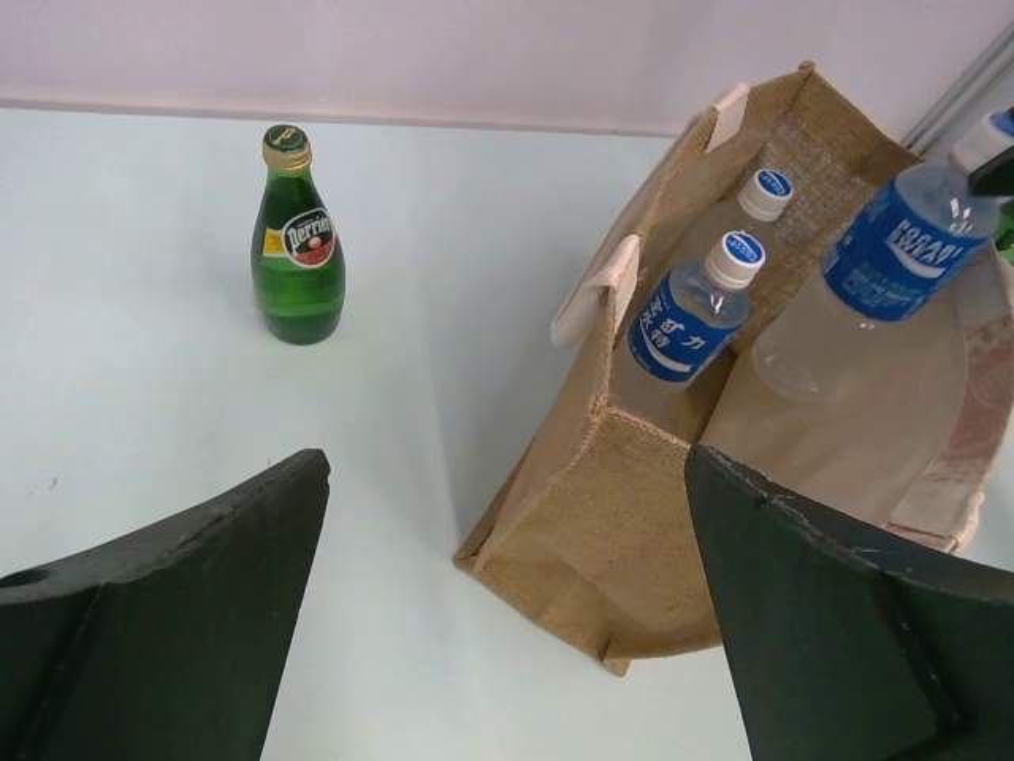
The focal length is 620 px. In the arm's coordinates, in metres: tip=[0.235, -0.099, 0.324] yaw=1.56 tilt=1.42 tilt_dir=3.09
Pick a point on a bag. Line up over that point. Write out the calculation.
Bag: pixel (582, 539)
Where the gripper would land: (411, 649)
Offset right in the image: about 0.076 m
Offset up in the image: about 0.035 m
Image right, in the arm's axes = (cos(yaw), sin(yaw)) = (cos(1.56), sin(1.56)) = (0.011, 1.000)
Image up, in the arm's axes = (-sin(yaw), cos(yaw)) = (-1.000, 0.011)
Move = offset right * image right + offset up * image up = 0.076 * (0.011, 1.000) + 0.035 * (-1.000, 0.011) = (-0.034, 0.076) m
New position = tip + move = (0.235, -0.099) + (-0.034, 0.076) = (0.201, -0.023) m
Length of the move = sqrt((-0.034)^2 + 0.076^2) = 0.083 m
Already lined up (within 0.02 m)? 0.083 >= 0.02, so no
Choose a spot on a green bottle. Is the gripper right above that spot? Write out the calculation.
Green bottle: pixel (297, 262)
Where the gripper would land: (411, 649)
Offset right in the image: about -0.104 m
Offset up in the image: about 0.233 m
Image right, in the arm's axes = (cos(yaw), sin(yaw)) = (cos(1.56), sin(1.56)) = (0.011, 1.000)
Image up, in the arm's axes = (-sin(yaw), cos(yaw)) = (-1.000, 0.011)
Move = offset right * image right + offset up * image up = -0.104 * (0.011, 1.000) + 0.233 * (-1.000, 0.011) = (-0.234, -0.101) m
New position = tip + move = (0.235, -0.099) + (-0.234, -0.101) = (0.001, -0.200) m
Length of the move = sqrt((-0.234)^2 + (-0.101)^2) = 0.255 m
Lined up (within 0.02 m)? 0.255 >= 0.02, so no
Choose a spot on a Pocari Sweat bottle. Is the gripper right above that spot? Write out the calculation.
Pocari Sweat bottle: pixel (924, 222)
Where the gripper would land: (411, 649)
Offset right in the image: about 0.237 m
Offset up in the image: about 0.177 m
Image right, in the arm's axes = (cos(yaw), sin(yaw)) = (cos(1.56), sin(1.56)) = (0.011, 1.000)
Image up, in the arm's axes = (-sin(yaw), cos(yaw)) = (-1.000, 0.011)
Move = offset right * image right + offset up * image up = 0.237 * (0.011, 1.000) + 0.177 * (-1.000, 0.011) = (-0.174, 0.239) m
New position = tip + move = (0.235, -0.099) + (-0.174, 0.239) = (0.061, 0.140) m
Length of the move = sqrt((-0.174)^2 + 0.239^2) = 0.296 m
Lined up (within 0.02 m)? 0.296 >= 0.02, so no
